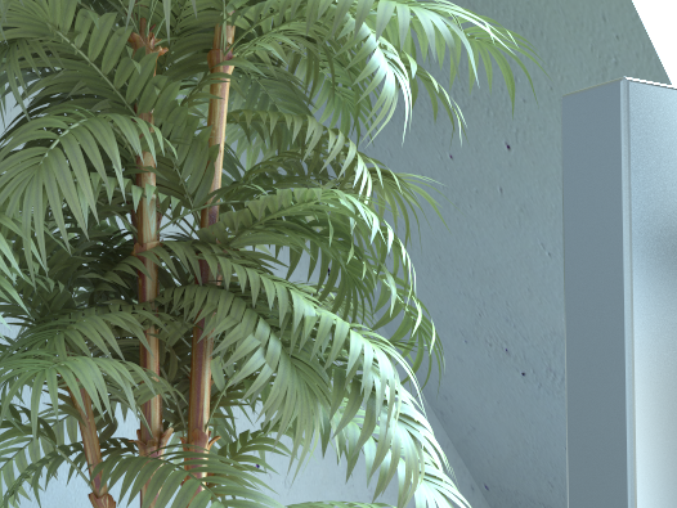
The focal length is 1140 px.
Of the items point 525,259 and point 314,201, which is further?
point 525,259

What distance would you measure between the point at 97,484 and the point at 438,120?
4.15ft

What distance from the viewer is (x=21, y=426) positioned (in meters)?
1.37

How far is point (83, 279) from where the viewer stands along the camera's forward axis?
4.89 feet

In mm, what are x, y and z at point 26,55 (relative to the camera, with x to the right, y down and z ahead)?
(-356, -226, 1293)

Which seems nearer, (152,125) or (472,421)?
(152,125)

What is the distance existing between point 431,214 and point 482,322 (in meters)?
0.30

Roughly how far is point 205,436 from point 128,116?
0.41 metres

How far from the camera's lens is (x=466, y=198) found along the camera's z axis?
2516 millimetres

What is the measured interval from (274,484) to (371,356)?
164 cm

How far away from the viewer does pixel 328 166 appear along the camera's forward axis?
2781mm

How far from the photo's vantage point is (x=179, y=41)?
1515 mm

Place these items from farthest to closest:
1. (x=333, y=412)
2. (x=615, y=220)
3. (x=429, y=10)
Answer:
(x=333, y=412)
(x=429, y=10)
(x=615, y=220)

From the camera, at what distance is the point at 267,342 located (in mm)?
1276

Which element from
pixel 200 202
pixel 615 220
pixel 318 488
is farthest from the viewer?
pixel 318 488

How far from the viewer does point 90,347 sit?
4.89ft

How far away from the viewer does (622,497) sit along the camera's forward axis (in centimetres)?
39

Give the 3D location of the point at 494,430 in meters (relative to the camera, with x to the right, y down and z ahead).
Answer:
(0.40, 0.45, 2.95)

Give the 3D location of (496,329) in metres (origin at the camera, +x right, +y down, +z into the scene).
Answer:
(0.36, 0.18, 2.71)

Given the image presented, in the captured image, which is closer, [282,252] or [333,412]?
[333,412]

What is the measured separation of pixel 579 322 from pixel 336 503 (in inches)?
43.1

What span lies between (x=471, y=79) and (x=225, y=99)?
42 centimetres

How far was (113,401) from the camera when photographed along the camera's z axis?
63.6 inches
